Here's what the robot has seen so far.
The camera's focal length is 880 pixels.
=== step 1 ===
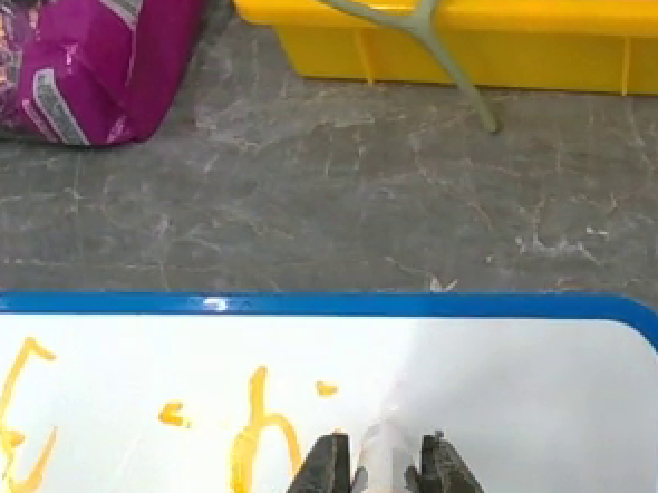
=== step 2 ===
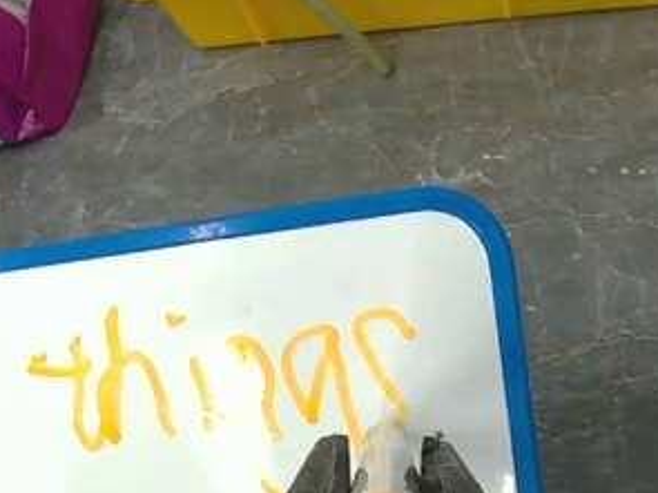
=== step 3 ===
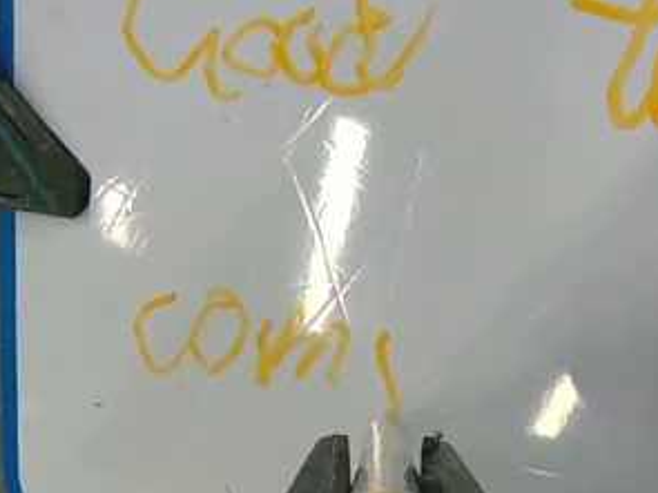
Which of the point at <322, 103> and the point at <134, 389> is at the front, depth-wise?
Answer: the point at <322, 103>
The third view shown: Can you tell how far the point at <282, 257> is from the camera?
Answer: 23.1 cm
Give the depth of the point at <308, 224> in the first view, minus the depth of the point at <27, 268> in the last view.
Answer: 14.5 cm
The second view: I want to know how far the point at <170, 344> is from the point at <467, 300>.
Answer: 8.0 cm
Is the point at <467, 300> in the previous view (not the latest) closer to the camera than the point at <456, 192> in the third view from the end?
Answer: yes
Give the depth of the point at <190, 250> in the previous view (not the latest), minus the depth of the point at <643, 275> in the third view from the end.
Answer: -13.1 cm
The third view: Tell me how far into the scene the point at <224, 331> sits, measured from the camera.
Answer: 24.3 cm
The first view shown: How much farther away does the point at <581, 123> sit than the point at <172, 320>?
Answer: 18.0 cm
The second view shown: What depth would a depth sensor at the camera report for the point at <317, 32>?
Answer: 45.4 cm
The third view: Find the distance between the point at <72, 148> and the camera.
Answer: 26.0 cm
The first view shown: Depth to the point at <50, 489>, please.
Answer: 24.5 cm
